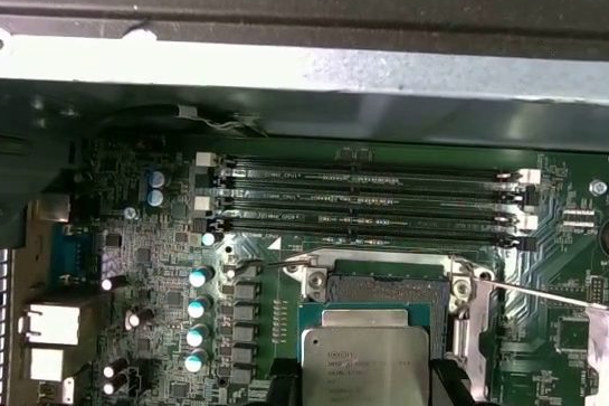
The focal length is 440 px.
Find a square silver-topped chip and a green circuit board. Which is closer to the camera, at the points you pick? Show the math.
Square silver-topped chip: at (365, 375), depth: about 14.8 cm
Green circuit board: at (291, 201), depth: about 21.8 cm
Compare the depths: 14.8 < 21.8
Closer: square silver-topped chip
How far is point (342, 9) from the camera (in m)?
0.067
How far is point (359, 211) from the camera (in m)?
0.216
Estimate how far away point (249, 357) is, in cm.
21.3
